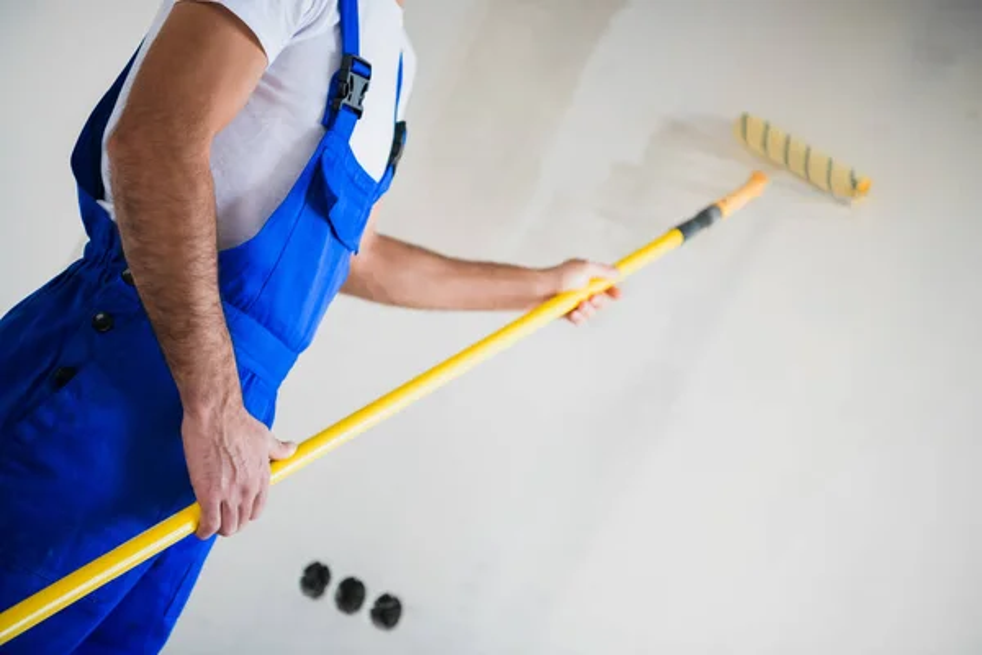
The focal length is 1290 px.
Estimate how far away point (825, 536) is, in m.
1.891
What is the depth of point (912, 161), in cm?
192.7
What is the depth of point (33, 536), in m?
1.328
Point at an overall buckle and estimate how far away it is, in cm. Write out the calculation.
Position in the image: (352, 84)
Edges: (347, 107), (355, 54)
Span in pixels = sqrt((355 - 347)^2 + (107 - 54)^2) = 54 px
Physical span: about 5.8 cm
Depth = focal length * physical span / span in pixels = 1290 * 5.8 / 54 = 138.6 cm
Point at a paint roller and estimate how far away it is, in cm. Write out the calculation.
Position in the image: (799, 158)
Edges: (734, 123), (864, 194)
Span in pixels = sqrt((864 - 734)^2 + (194 - 123)^2) = 148 px
Physical span: about 22.0 cm
Depth = focal length * physical span / span in pixels = 1290 * 22.0 / 148 = 191.8 cm
